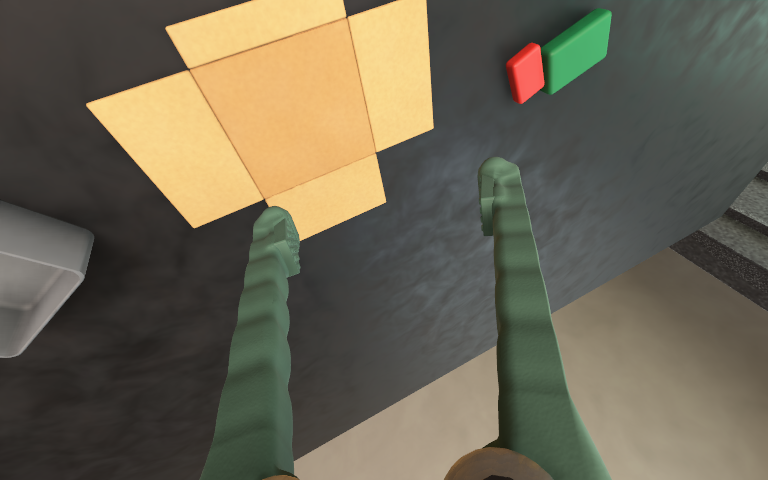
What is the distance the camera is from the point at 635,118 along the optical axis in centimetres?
58.4

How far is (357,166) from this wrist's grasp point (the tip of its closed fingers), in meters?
0.230

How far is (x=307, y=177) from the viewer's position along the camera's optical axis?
370mm

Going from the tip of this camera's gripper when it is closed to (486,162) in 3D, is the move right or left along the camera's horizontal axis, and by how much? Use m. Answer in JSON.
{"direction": "right", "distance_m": 0.048}

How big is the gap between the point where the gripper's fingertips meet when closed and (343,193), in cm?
24.2

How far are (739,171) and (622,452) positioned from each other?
6.765 ft

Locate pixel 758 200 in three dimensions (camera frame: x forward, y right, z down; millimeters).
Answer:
(1471, 1692, -178)

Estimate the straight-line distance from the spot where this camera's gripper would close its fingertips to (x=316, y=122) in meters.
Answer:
0.203

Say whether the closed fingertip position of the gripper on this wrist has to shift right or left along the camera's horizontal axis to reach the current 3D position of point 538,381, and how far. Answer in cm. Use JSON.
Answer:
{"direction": "right", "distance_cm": 2.9}

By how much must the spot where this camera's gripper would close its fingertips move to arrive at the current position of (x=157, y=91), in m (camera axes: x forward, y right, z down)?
(0.089, -0.182, -0.100)

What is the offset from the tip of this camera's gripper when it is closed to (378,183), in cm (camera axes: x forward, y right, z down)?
(24.8, -0.7, -5.3)

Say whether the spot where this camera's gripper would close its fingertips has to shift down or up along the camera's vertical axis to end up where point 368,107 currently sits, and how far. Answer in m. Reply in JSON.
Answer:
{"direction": "up", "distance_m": 0.122}

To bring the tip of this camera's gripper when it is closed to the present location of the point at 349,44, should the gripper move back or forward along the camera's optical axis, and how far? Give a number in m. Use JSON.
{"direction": "forward", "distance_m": 0.128}

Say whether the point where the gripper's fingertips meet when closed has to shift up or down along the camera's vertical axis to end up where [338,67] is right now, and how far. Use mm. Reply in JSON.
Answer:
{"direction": "up", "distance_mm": 144}

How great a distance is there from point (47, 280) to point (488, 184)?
421 mm

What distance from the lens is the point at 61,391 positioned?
42.0cm

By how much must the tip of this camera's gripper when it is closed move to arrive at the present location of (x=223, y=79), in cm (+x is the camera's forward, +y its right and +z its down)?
(10.3, -13.6, -11.6)

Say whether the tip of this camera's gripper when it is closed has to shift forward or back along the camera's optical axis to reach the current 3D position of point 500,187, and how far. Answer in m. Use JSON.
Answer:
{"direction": "back", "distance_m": 0.037}

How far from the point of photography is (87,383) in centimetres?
43.0

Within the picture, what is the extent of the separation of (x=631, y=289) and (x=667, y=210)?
2.438 m
